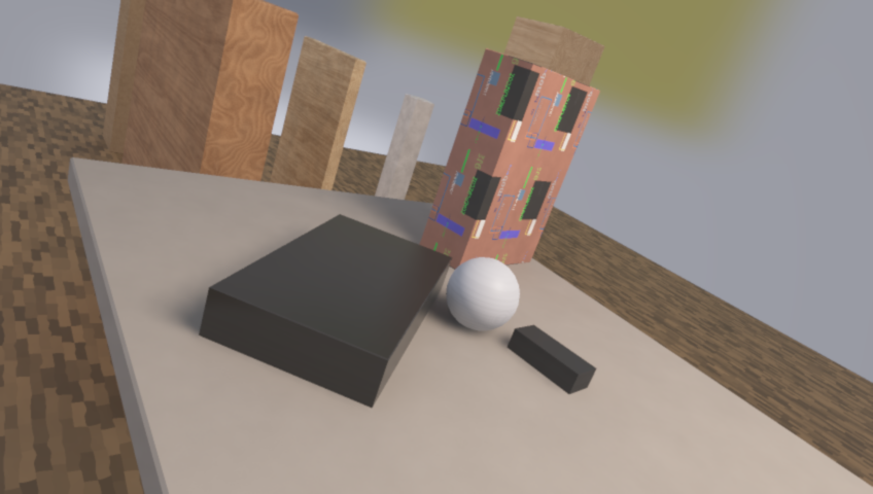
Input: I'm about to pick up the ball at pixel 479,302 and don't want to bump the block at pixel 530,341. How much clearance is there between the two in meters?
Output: 0.010
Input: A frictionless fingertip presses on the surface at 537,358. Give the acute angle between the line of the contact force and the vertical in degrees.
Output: 90
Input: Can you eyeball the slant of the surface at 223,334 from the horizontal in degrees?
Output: 90
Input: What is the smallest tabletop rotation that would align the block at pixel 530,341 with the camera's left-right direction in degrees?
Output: 47
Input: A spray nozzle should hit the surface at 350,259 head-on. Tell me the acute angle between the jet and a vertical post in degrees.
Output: 0
